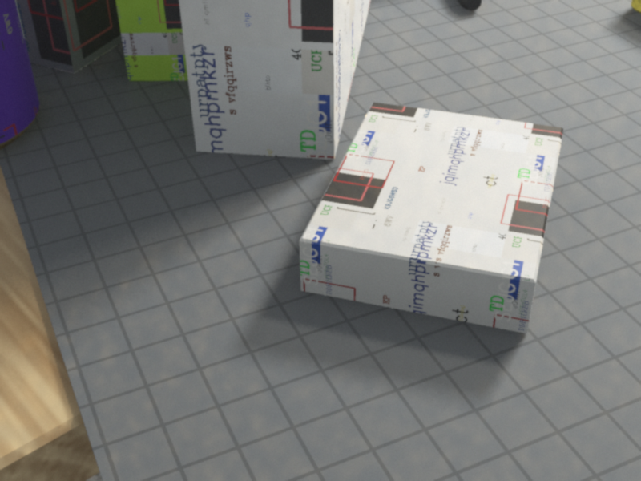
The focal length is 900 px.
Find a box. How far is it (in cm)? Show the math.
Pixel: (436, 216)
Endpoints: (326, 191), (545, 231)
Apparent size = √((545 − 326)² + (231 − 191)²) = 223 px
Actual size ≈ 7.3 cm
Depth = focal length × actual size ÷ apparent size = 900 × 7.3 ÷ 223 = 29.5 cm
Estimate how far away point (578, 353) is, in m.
0.275
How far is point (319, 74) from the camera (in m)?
0.340
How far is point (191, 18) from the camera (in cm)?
33.3
